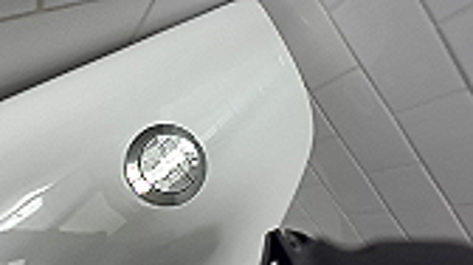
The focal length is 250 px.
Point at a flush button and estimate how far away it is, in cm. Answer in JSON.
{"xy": [164, 164], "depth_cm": 17.6}
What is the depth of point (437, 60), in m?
0.266
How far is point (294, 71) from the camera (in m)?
0.309
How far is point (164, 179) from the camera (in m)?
0.173
